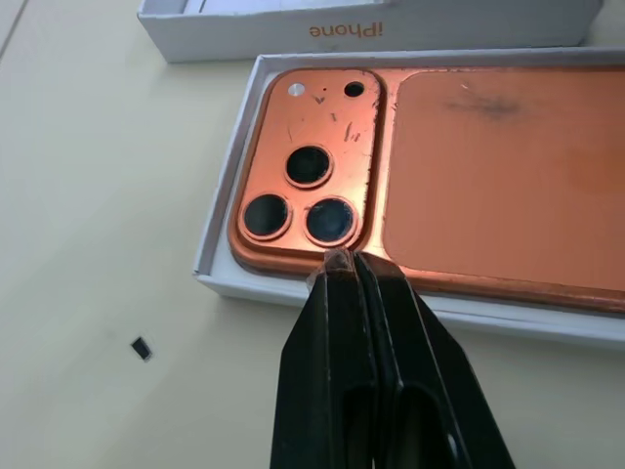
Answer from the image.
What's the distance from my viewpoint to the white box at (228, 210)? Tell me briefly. It's roughly 12.9cm from the lens.
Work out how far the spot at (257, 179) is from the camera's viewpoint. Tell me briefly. Its depth is about 12.5cm.
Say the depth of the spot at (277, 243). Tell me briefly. Around 11.5cm.
